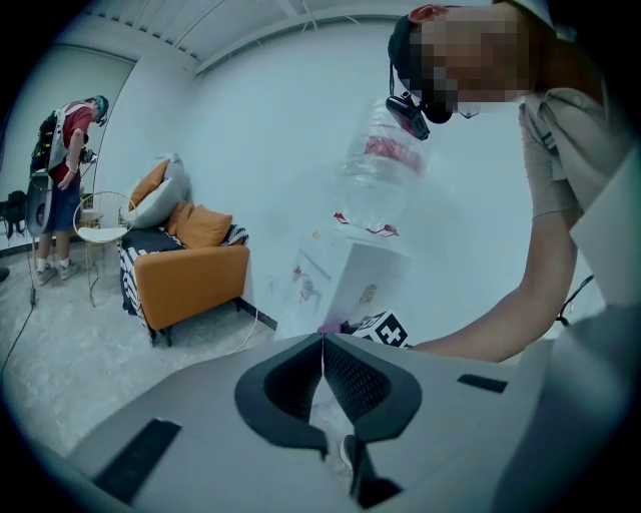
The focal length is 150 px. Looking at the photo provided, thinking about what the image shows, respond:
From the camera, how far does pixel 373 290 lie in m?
0.391

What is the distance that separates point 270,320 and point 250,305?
8.36 inches

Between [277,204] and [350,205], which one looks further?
[277,204]

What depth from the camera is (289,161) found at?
819mm

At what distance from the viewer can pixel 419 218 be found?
63.5cm

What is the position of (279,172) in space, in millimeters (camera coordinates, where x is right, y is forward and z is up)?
(-251, 853, 531)

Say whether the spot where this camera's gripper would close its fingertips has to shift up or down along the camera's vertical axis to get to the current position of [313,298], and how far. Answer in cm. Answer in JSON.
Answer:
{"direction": "down", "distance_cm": 6.3}

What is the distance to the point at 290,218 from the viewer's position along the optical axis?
0.871 m

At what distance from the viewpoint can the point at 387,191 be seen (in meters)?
0.359

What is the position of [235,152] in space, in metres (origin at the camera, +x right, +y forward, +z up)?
(-0.670, 0.965, 0.835)

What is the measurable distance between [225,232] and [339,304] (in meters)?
0.939

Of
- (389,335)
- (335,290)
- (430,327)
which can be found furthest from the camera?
(430,327)

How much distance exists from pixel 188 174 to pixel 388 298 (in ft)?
7.127

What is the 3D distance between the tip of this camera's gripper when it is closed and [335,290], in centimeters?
23.2

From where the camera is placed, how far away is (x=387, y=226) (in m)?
0.399

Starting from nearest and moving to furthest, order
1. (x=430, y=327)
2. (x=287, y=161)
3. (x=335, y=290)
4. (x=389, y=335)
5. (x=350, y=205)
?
(x=389, y=335), (x=335, y=290), (x=350, y=205), (x=430, y=327), (x=287, y=161)

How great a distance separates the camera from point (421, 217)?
63.1cm

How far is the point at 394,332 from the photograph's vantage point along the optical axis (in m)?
0.223

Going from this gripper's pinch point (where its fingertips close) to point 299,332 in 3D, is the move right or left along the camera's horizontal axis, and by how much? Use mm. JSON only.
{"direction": "left", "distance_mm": 77}

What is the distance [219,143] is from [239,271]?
1.179 meters

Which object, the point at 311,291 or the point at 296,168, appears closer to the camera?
the point at 311,291

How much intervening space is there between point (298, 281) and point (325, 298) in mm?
156

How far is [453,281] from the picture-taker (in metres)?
0.607

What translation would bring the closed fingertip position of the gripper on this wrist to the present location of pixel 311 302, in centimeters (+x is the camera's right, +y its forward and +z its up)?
(-3.2, 32.3, -7.8)

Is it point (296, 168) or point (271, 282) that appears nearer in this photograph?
point (296, 168)

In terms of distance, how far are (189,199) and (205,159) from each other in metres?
0.476

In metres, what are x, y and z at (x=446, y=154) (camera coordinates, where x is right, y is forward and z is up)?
(0.622, 0.527, 0.509)
